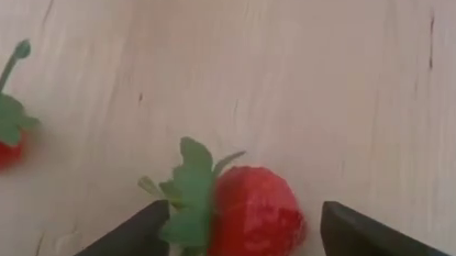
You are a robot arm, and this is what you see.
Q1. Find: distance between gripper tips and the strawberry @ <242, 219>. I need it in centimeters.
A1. 1.5 centimeters

